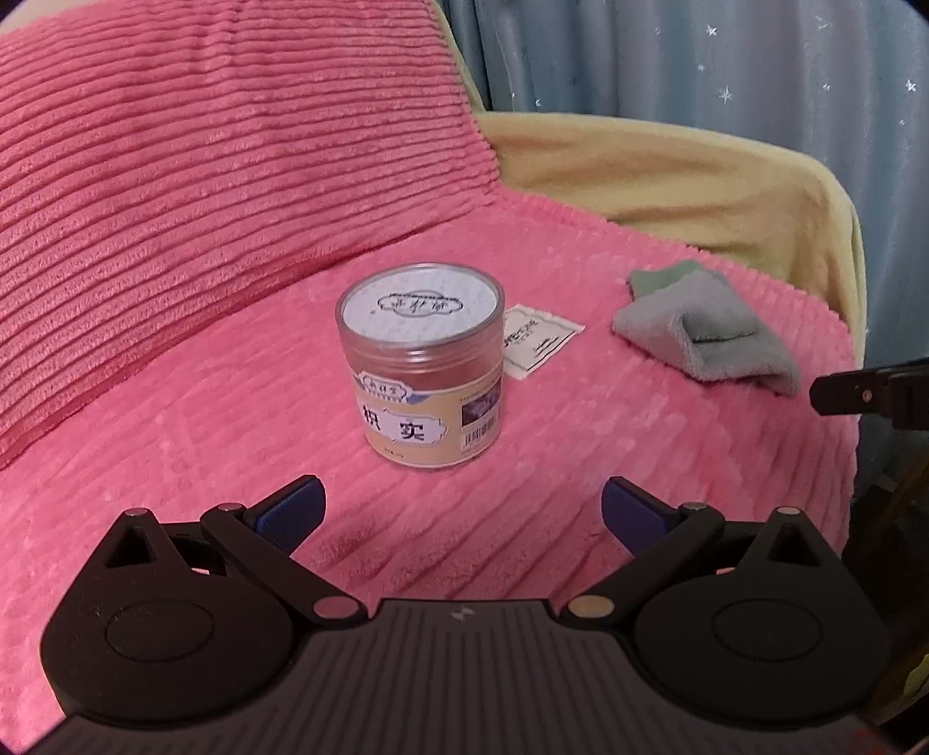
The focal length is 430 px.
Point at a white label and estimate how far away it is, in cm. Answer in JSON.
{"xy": [417, 431], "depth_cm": 21.5}
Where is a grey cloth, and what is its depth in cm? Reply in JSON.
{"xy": [695, 323], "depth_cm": 26.6}
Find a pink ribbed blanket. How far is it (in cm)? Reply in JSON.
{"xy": [247, 150], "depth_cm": 36.3}
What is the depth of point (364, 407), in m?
0.22
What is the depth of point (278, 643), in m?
0.05
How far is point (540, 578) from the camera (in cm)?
18.0
